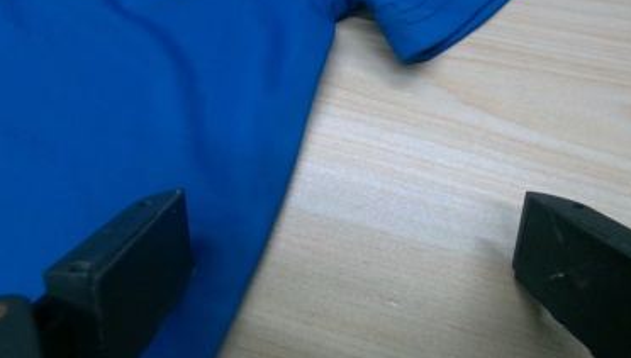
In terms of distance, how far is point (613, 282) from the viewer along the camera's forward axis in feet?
0.196

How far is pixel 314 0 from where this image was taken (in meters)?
0.140

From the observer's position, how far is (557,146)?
0.116 meters

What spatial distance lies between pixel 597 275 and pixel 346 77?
9.5 cm

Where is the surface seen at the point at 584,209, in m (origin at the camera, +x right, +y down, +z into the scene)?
(0.053, 0.006, 0.071)

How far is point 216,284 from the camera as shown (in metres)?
0.096

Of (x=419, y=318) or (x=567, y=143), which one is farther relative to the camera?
(x=567, y=143)

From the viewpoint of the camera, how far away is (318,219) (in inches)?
4.18

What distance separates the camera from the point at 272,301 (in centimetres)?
9.5

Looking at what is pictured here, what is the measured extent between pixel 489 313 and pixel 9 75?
17.6cm

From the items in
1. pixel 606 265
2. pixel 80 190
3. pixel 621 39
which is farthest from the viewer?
pixel 621 39

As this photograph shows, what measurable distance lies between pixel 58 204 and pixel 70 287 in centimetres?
6.6

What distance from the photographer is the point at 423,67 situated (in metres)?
0.133

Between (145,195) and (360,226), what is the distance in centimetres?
6.4

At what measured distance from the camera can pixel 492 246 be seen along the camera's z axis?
0.331 ft

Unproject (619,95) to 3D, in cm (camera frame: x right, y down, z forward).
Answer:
(10.5, -2.9, 12.5)

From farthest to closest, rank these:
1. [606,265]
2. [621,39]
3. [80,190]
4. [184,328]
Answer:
1. [621,39]
2. [80,190]
3. [184,328]
4. [606,265]

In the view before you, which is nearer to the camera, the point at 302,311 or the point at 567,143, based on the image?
the point at 302,311

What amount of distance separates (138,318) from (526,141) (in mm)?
118

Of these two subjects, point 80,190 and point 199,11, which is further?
point 199,11

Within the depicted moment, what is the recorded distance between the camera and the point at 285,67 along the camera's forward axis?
131 millimetres

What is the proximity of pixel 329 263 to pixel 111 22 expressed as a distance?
0.128 m

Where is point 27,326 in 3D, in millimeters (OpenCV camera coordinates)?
(-39, 20, 50)
